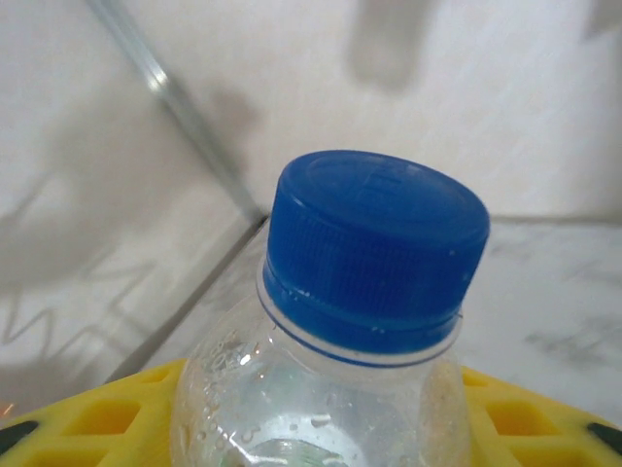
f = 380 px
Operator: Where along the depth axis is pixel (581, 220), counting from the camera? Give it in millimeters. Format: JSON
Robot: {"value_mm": 453}
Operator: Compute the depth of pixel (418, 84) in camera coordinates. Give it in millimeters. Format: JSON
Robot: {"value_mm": 443}
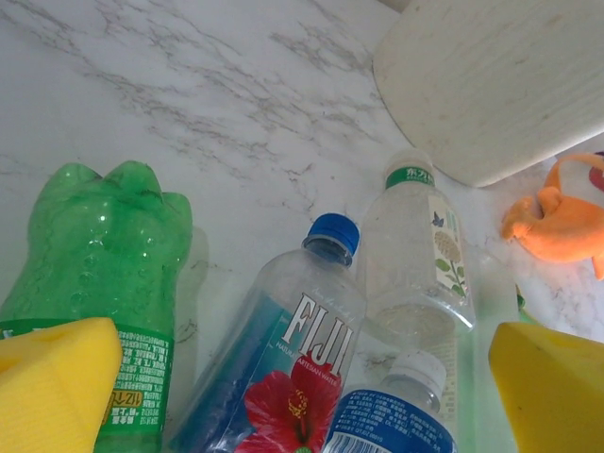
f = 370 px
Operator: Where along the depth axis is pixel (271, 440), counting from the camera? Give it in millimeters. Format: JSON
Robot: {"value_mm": 135}
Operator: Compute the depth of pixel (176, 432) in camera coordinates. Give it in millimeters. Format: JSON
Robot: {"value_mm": 138}
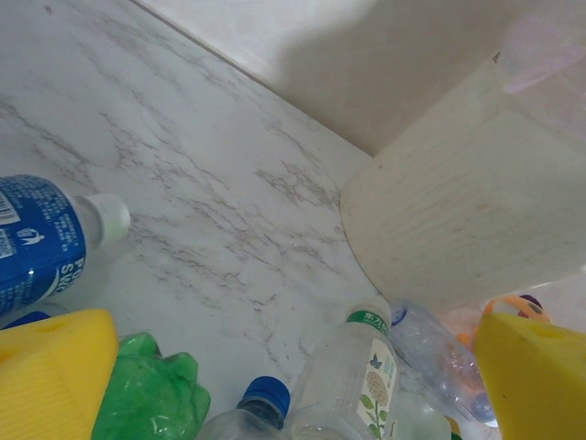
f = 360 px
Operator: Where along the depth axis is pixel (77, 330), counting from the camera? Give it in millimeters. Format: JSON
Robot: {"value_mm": 80}
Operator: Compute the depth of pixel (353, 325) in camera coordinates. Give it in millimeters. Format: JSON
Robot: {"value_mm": 295}
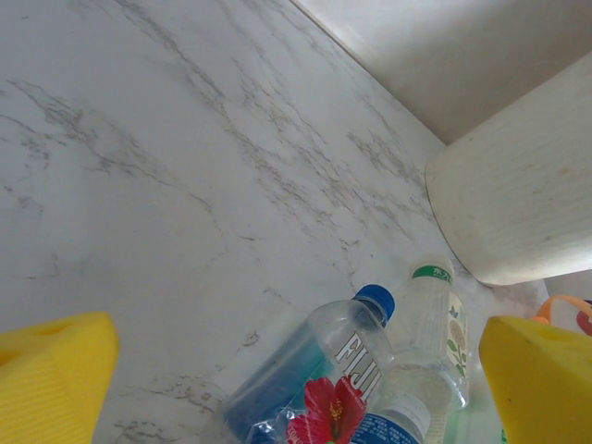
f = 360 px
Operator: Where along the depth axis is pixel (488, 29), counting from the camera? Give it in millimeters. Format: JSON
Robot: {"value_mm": 479}
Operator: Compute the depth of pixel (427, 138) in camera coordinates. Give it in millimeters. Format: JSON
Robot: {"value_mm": 589}
